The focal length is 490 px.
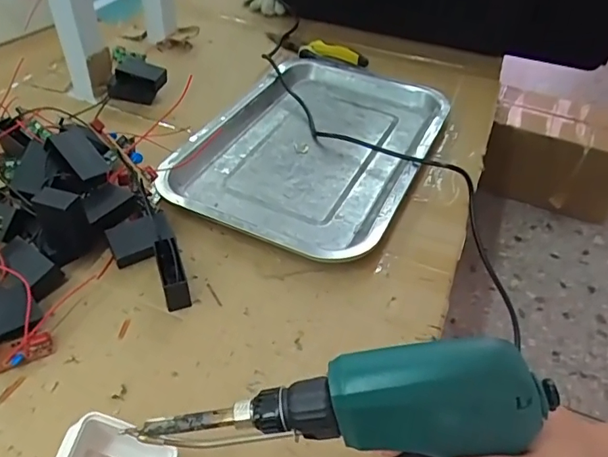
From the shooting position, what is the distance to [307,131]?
52.8 centimetres

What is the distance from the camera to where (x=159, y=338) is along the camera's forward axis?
34.6 centimetres

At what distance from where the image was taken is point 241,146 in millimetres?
511

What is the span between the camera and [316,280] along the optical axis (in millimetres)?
387

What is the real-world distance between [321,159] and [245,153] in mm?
77

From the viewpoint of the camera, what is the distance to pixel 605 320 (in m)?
1.426

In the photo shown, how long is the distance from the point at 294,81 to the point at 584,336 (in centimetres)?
120.4

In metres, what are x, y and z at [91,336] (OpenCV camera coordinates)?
(-0.148, 0.075, 0.343)

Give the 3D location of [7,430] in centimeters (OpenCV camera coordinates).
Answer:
(-17.7, 12.0, 29.4)

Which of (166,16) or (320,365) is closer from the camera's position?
(320,365)

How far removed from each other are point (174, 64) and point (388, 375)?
1.897ft

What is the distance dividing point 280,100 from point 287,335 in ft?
1.075

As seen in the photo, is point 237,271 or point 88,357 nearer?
point 88,357

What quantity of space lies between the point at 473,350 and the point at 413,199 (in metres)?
0.271

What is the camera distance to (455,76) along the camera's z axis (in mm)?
689

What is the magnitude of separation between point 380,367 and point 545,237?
168.9 centimetres

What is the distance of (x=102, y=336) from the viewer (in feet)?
1.128

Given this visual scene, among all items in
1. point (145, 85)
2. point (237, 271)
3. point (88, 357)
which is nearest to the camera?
point (88, 357)

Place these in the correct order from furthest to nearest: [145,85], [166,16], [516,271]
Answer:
[516,271], [166,16], [145,85]

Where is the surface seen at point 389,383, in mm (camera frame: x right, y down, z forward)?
(35, 63, 202)

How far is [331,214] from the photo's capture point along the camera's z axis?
0.443 m

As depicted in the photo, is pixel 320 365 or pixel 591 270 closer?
pixel 320 365

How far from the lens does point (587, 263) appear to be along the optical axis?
160.1 cm
